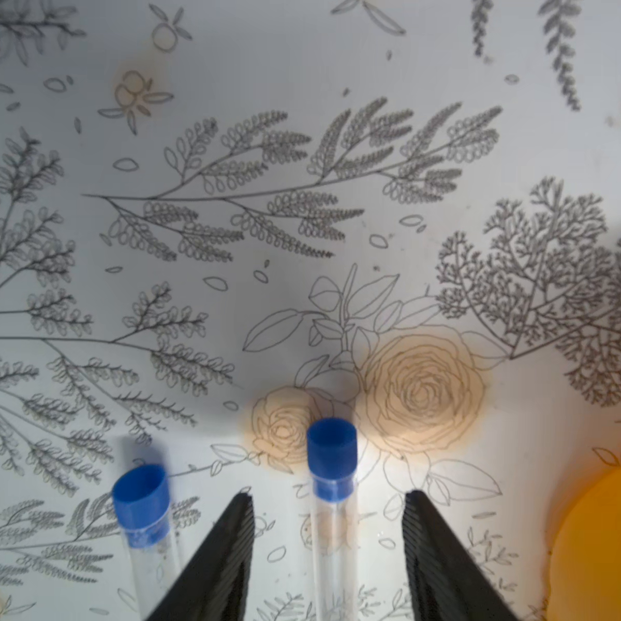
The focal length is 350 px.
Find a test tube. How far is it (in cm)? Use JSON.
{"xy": [331, 436], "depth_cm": 10.3}
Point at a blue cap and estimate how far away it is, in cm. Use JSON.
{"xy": [141, 497], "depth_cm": 10.4}
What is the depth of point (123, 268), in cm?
10.0
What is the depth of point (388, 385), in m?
0.108
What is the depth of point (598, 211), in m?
0.094
